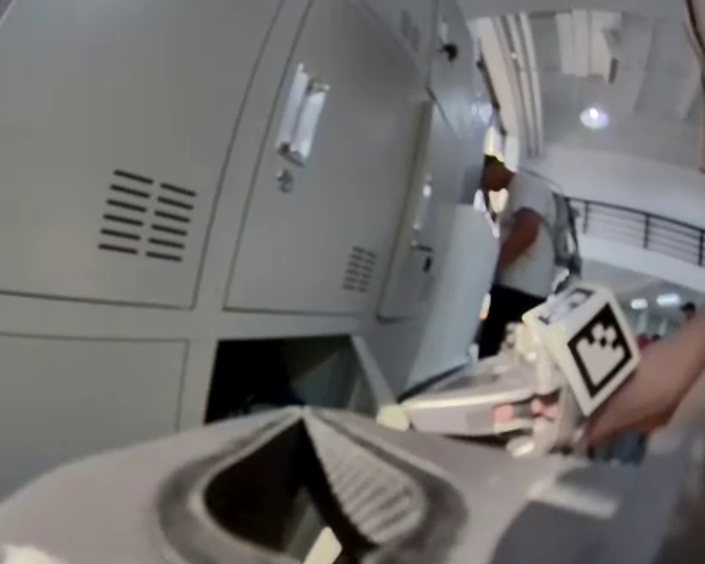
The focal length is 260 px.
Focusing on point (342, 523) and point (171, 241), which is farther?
point (171, 241)

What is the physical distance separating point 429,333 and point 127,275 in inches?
28.53

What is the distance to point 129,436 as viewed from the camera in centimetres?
17.0

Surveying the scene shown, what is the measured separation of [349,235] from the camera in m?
0.355

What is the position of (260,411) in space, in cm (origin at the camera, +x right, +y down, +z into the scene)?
(-16.9, 25.1, 44.8)

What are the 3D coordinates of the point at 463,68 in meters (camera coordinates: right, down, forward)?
(0.332, -0.578, 0.601)

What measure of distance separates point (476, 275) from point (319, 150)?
0.729 m

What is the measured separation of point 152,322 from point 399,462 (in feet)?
0.690

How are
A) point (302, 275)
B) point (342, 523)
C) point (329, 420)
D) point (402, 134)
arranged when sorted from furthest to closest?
point (402, 134)
point (302, 275)
point (329, 420)
point (342, 523)

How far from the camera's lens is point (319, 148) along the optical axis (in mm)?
277

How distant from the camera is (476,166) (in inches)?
38.95

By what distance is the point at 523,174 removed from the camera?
129.4cm

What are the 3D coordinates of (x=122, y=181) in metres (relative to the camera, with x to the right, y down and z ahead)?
(-0.160, -0.073, 0.135)

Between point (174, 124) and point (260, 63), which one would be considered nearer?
point (174, 124)

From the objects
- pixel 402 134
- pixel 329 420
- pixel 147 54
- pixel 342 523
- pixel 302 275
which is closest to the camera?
pixel 342 523

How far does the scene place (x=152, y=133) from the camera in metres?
0.142

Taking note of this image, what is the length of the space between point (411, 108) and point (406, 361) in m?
0.566

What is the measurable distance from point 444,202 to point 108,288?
0.648 meters

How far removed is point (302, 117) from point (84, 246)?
0.238 m

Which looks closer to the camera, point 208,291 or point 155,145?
point 155,145

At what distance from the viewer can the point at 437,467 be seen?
5.7cm

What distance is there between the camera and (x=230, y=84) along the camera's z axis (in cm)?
17.8

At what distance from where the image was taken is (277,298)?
0.922 feet
